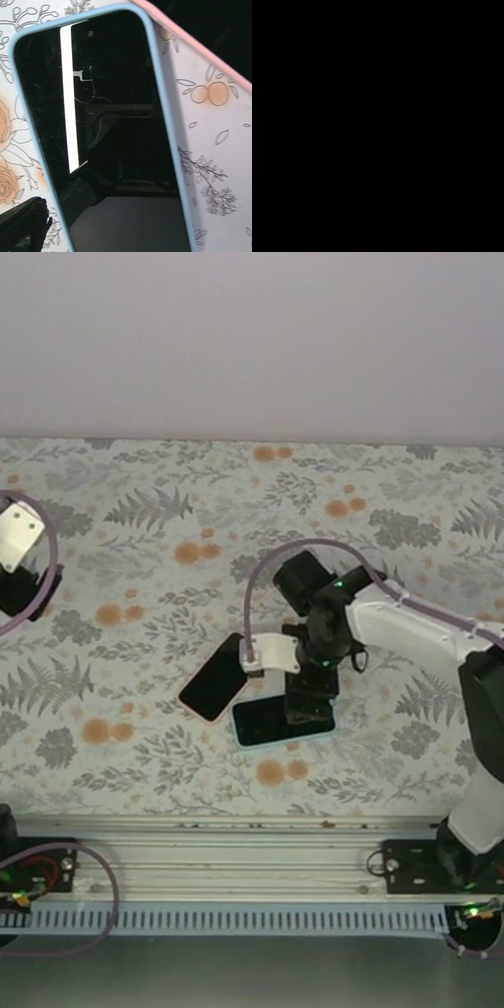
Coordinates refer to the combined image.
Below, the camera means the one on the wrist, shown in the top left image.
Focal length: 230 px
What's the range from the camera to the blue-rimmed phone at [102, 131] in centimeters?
12.9

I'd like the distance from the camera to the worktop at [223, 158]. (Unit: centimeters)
12.2

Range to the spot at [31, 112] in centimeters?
13.4

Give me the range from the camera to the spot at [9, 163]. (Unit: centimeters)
14.8

